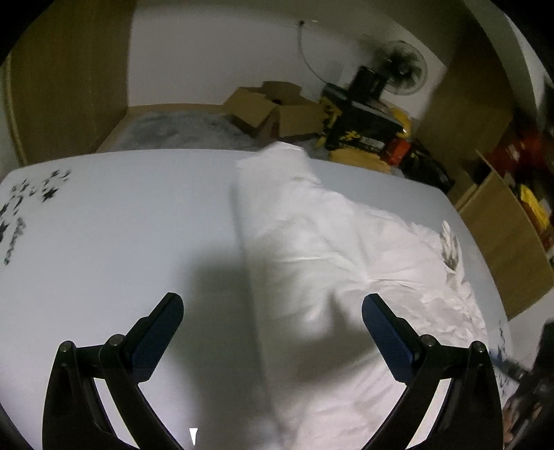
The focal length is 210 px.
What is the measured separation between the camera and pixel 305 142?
4.007ft

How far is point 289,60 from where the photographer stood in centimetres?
107.7

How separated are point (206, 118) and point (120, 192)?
109.9 cm

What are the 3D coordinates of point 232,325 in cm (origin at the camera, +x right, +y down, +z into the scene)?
(-4.1, 9.4, 19.7)

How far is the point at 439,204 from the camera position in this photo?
53.0cm

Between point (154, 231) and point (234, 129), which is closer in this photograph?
point (154, 231)

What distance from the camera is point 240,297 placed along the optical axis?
219 millimetres

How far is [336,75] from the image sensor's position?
1204mm

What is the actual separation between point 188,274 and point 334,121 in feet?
4.23

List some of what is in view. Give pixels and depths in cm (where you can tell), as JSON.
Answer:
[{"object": "fan", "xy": [401, 72], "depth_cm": 92.4}, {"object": "white puffy jacket", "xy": [329, 262]}, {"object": "pale table", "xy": [121, 225], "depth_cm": 22.4}]

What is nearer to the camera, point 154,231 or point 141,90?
point 154,231

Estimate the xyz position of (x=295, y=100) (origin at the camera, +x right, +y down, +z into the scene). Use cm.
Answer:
(13.6, -80.7, 111.7)

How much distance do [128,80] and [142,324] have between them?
1591 mm

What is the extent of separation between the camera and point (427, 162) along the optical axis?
139.1 centimetres

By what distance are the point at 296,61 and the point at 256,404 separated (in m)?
1.62

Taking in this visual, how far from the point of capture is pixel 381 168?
4.251 feet

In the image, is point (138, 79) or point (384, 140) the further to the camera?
point (384, 140)

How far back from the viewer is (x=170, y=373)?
0.490 feet
